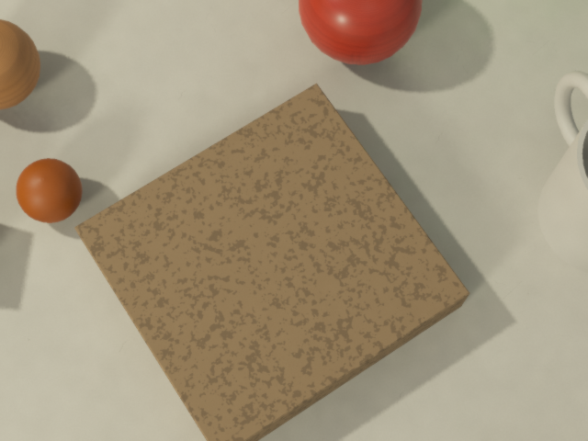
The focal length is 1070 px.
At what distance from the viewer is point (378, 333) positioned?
2.014ft

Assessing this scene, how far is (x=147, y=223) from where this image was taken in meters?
0.634

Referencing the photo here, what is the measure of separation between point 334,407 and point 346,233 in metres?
0.103

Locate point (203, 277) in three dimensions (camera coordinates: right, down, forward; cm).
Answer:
(-5.3, 3.3, 62.4)

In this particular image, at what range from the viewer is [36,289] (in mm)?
655

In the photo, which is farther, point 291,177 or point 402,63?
point 402,63

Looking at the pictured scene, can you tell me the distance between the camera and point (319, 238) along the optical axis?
2.073ft

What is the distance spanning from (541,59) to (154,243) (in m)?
0.286

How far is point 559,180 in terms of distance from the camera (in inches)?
24.44

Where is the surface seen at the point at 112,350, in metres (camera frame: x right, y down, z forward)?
(-0.109, 0.078, 0.644)

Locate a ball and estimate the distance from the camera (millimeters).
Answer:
(49, 190), 635 millimeters

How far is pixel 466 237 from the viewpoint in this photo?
0.669 m

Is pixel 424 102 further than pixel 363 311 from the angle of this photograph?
Yes

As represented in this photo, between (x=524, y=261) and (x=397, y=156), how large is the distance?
104mm

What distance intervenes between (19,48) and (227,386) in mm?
243

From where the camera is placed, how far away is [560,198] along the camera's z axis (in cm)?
62.2

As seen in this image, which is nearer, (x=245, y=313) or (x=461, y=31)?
(x=245, y=313)

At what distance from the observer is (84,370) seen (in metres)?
0.640
